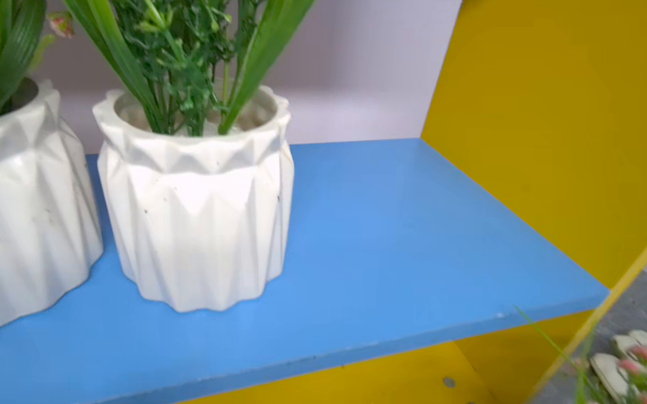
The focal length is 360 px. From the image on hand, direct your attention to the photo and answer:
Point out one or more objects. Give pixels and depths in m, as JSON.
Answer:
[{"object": "white pots", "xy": [200, 220], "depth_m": 0.142}, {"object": "blue board", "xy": [402, 253], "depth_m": 0.229}]

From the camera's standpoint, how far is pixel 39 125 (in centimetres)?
12.9

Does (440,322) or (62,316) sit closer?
(62,316)

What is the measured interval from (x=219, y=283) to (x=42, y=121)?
0.308 feet

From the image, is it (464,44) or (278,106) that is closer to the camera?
(278,106)

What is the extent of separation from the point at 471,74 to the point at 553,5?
6.9 cm

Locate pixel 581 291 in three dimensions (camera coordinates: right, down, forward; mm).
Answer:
(147, 50, 228)

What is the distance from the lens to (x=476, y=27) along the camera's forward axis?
0.309 metres

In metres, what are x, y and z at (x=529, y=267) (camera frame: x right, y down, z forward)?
(0.124, 0.039, 0.239)

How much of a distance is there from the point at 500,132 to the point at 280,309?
21.4 cm

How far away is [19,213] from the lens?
0.126 m

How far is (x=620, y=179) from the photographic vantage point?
22.6cm

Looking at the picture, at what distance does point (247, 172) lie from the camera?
5.69 inches

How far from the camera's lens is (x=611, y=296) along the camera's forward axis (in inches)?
9.27

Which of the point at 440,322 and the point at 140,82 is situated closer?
the point at 140,82

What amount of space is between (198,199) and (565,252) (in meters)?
0.236

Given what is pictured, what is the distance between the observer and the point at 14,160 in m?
0.122

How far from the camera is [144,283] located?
0.161 metres
